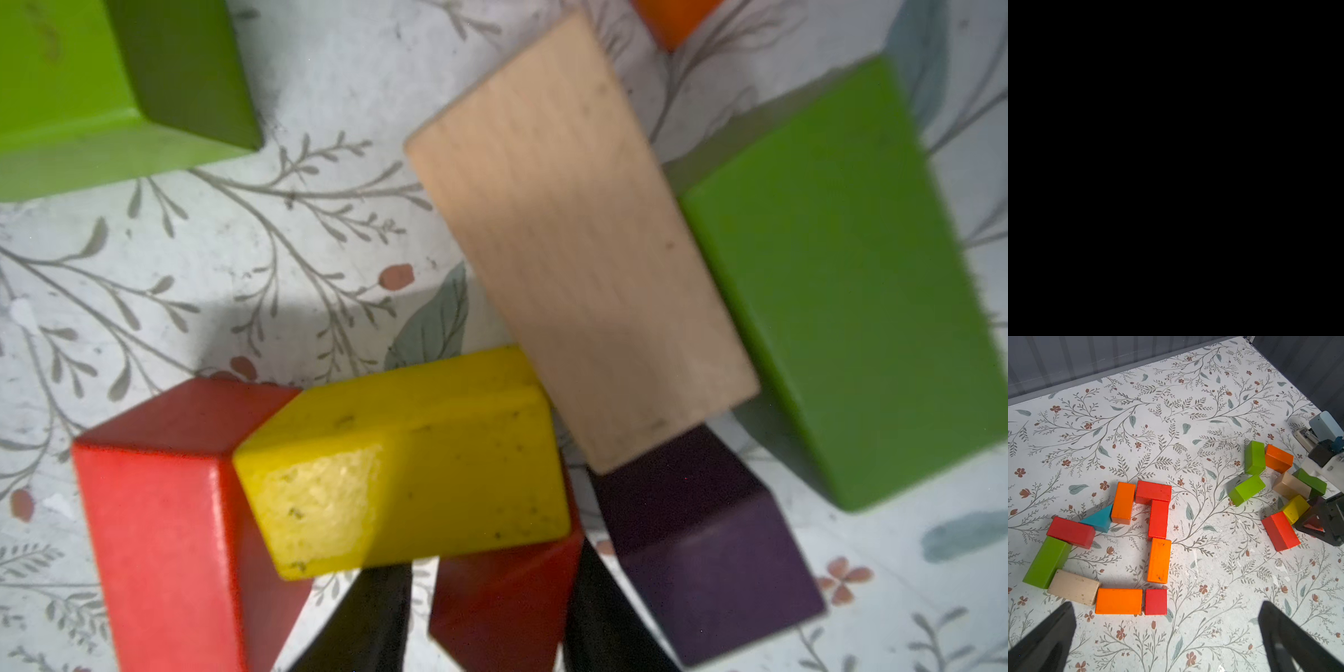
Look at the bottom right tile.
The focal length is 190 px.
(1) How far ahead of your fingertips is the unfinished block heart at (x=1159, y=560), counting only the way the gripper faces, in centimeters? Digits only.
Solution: 14.9
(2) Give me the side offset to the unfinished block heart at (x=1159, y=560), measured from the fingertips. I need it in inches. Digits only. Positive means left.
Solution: +0.4
